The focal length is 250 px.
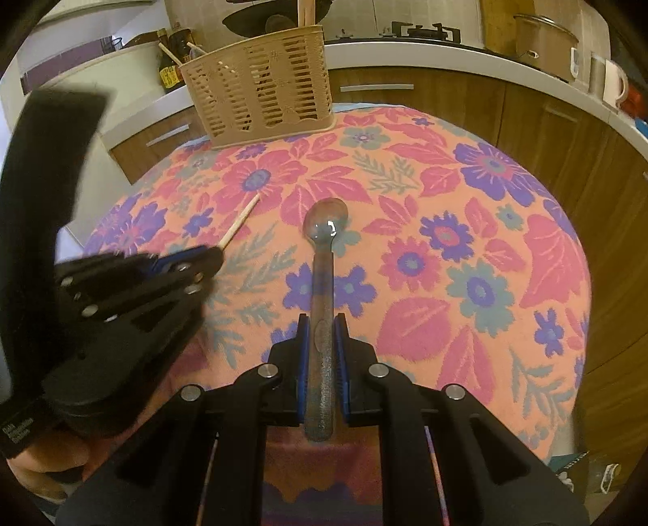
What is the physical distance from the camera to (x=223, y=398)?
0.068 meters

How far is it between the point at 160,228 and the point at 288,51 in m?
0.240

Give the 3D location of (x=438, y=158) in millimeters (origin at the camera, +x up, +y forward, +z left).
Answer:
(107, 219, -118)

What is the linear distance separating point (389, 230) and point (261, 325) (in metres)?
0.107

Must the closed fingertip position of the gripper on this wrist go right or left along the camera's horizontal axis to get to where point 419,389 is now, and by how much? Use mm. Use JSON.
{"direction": "right", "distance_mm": 32}

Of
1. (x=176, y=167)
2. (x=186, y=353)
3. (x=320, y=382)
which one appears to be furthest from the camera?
(x=176, y=167)

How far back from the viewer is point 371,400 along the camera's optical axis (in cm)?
6.9

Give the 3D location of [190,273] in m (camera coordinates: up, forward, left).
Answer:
(-0.005, 0.123, 0.073)

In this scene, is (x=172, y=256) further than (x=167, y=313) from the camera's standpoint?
Yes

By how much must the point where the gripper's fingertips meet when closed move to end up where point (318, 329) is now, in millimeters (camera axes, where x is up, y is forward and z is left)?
(2, -1, 4)

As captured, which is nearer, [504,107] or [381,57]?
[381,57]

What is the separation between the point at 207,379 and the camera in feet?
0.402

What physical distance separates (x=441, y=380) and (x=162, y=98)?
2.091 feet

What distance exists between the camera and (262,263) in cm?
16.8

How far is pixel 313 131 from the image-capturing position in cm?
28.6

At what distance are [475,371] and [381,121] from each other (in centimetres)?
30.9

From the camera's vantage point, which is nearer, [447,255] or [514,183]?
[447,255]

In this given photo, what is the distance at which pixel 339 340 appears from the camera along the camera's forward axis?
3.94 inches

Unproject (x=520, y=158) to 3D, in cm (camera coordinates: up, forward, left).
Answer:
(27.5, 45.1, -51.3)

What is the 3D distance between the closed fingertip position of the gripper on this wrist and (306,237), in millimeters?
74

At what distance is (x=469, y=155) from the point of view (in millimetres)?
219

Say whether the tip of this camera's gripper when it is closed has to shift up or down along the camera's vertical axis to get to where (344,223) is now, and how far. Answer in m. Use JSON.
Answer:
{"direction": "up", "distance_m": 0.065}

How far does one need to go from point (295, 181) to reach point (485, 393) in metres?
0.221

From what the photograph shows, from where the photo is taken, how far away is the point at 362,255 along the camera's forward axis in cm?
16.0

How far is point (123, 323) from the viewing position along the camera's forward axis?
6.6 cm

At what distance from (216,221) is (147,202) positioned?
0.514 feet

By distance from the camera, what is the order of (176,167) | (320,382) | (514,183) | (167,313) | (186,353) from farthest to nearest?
(176,167), (514,183), (186,353), (320,382), (167,313)
